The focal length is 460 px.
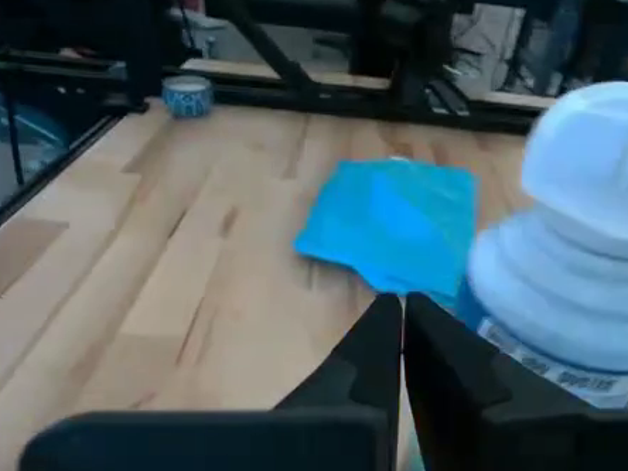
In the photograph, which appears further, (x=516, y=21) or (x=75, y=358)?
(x=516, y=21)

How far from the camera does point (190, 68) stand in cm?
69.1

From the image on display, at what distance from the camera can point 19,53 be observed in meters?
0.692

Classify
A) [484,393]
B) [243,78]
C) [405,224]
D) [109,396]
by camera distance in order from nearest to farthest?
1. [484,393]
2. [109,396]
3. [405,224]
4. [243,78]

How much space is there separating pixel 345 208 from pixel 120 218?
0.196m

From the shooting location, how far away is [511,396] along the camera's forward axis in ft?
0.190

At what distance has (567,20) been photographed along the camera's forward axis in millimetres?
2246

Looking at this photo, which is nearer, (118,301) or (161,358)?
(161,358)

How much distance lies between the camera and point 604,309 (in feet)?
0.391

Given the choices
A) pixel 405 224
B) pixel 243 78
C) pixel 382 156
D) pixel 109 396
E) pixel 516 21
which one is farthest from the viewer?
pixel 516 21

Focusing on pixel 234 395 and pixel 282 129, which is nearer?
pixel 234 395

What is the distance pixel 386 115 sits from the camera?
0.627 metres

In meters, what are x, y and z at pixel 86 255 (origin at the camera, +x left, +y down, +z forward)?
(0.176, 0.015, 0.377)

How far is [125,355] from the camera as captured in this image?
0.985 feet

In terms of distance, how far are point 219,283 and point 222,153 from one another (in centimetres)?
21.5

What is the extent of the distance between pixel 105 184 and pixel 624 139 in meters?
0.449

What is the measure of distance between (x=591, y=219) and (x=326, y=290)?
250mm

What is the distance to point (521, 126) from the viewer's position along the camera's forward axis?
0.621 meters

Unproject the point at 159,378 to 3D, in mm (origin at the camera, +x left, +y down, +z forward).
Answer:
(92, 86, 287)

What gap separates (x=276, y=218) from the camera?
0.428 metres

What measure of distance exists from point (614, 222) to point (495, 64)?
3.724m

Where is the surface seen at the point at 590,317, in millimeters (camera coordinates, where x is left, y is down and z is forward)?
(-78, 23, 122)

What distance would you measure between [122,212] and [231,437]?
42.4 centimetres
